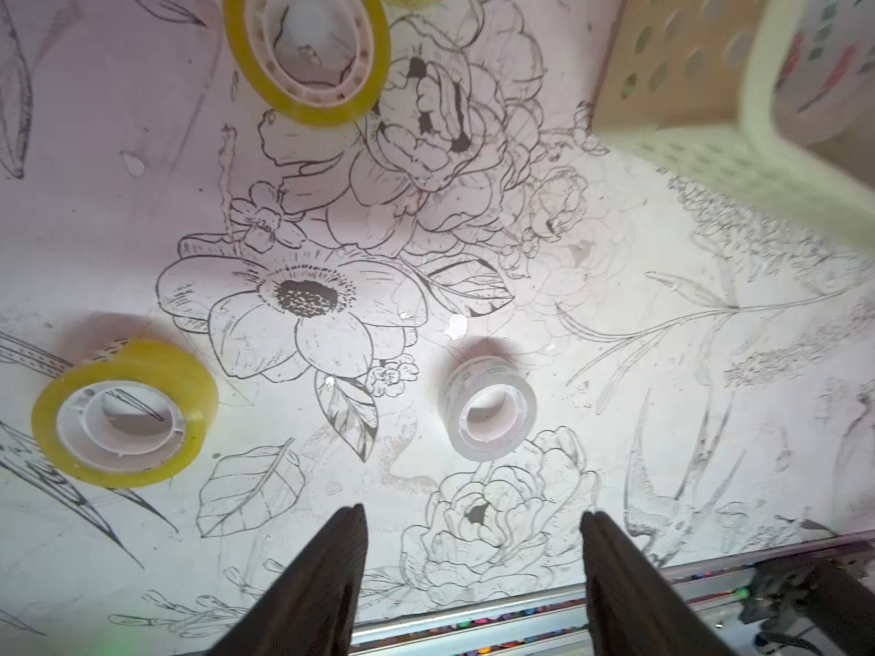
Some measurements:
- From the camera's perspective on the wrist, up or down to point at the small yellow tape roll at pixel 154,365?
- Up.
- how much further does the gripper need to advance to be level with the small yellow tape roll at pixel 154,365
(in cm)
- 4.9 cm.
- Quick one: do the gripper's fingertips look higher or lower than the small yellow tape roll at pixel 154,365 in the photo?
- Lower.
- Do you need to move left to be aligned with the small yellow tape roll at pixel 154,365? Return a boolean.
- True
